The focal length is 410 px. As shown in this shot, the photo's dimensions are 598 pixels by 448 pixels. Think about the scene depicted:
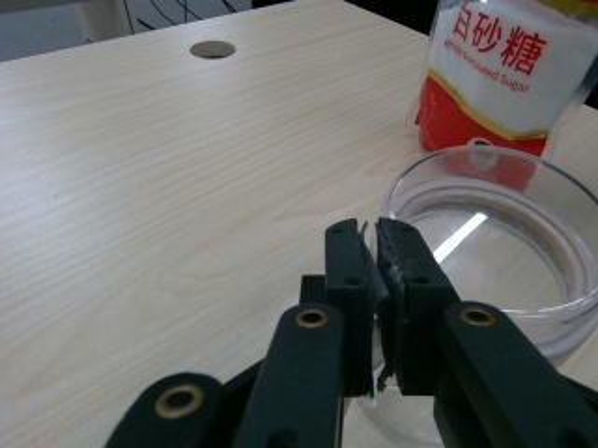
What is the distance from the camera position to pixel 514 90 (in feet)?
0.77

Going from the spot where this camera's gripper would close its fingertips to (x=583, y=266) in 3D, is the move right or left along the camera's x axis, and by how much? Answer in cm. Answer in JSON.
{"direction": "right", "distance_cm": 6.9}

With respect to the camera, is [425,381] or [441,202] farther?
[441,202]

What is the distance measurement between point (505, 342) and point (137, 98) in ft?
1.28

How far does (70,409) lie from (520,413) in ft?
0.66

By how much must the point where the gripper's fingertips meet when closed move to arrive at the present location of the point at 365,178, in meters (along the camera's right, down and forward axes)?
(0.032, -0.043, 0.199)

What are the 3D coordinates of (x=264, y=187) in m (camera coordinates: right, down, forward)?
(-0.024, -0.027, 0.299)

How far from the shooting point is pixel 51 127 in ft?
1.13

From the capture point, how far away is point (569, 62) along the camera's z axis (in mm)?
213

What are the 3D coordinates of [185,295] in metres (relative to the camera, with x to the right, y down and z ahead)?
(-0.062, 0.040, 0.233)

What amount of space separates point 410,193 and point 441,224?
0.067ft

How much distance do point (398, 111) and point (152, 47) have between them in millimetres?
279

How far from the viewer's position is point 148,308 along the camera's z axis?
0.23 metres

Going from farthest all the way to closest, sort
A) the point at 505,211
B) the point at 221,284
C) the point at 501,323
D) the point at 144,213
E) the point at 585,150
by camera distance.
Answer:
the point at 585,150
the point at 144,213
the point at 221,284
the point at 505,211
the point at 501,323

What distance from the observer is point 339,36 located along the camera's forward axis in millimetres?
510

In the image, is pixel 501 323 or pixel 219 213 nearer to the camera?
pixel 501 323

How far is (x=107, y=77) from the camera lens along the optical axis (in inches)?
16.01

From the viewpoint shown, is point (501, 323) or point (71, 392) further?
point (71, 392)

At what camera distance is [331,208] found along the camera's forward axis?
0.29m

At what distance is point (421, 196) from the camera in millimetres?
153

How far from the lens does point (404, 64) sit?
0.46 metres

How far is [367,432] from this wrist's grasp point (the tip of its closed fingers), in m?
0.11

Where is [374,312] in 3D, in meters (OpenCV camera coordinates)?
(0.015, 0.018, 0.080)

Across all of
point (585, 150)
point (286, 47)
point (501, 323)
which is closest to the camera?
point (501, 323)

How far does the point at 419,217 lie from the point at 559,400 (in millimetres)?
112

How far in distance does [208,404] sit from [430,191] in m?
0.12

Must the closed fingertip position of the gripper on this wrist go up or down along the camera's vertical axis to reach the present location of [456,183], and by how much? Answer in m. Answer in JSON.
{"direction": "up", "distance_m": 0.024}
